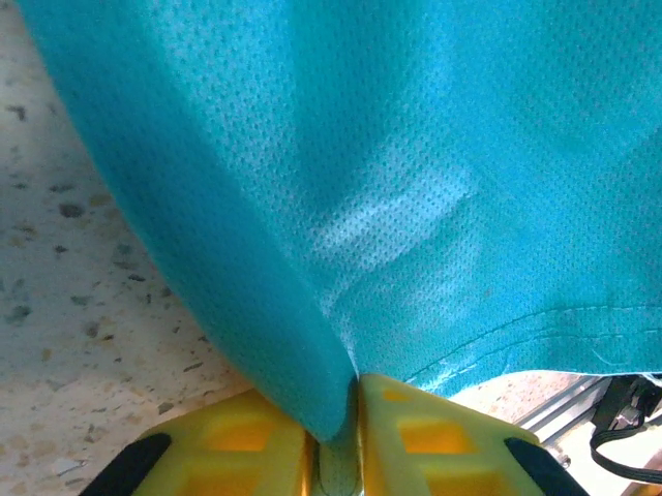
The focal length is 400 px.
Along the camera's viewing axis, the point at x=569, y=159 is 85mm out.
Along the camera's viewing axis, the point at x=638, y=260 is 100mm out.
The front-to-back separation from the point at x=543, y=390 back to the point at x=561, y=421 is 42mm.
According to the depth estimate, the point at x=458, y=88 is 69mm from the camera.
